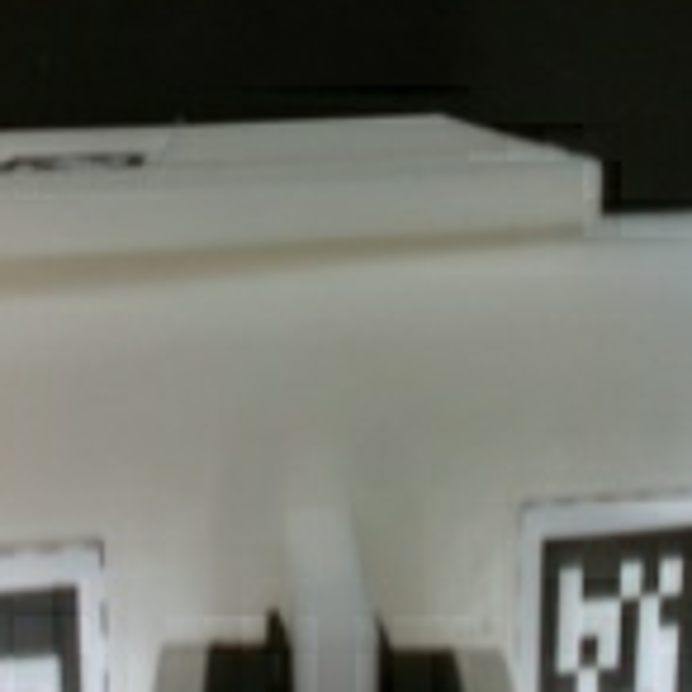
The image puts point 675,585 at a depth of 0.091 metres.
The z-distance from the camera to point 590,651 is 0.091 metres.
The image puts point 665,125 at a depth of 0.161 metres.
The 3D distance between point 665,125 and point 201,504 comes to 0.119 metres.
